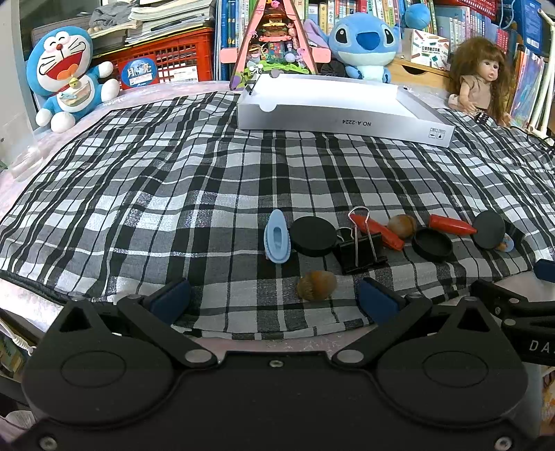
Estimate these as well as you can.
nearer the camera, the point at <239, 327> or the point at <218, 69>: point at <239, 327>
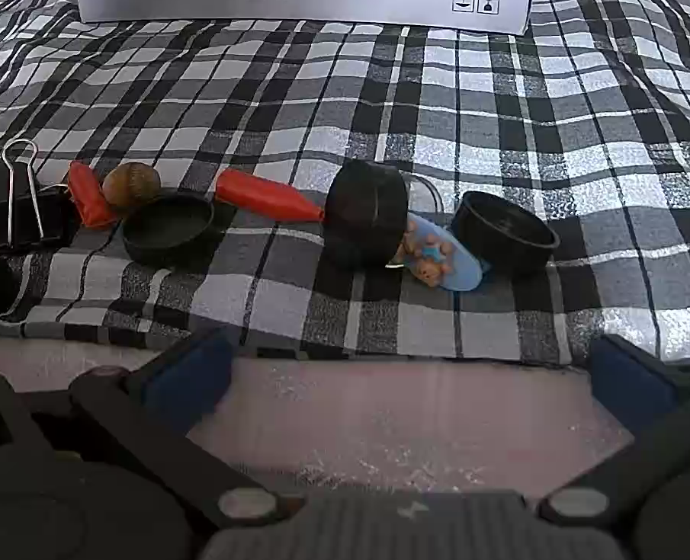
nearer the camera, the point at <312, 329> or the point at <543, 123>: point at <312, 329>
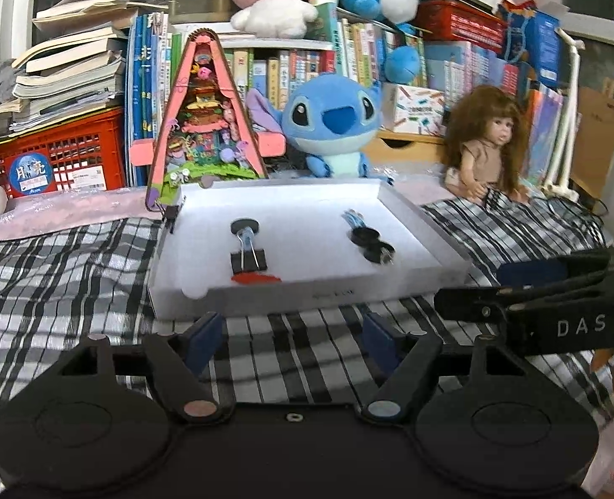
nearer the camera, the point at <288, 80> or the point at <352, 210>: point at <352, 210>
